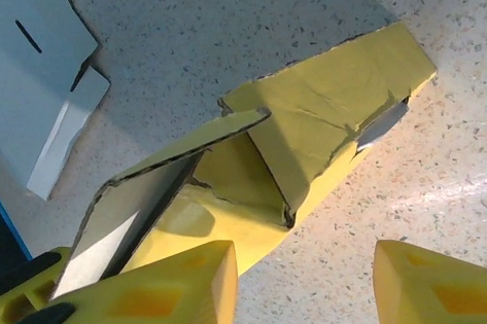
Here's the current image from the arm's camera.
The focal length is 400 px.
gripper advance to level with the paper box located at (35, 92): 28.6 centimeters
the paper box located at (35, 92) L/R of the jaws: left
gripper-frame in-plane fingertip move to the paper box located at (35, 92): 25.8 centimeters left and 8.1 centimeters down
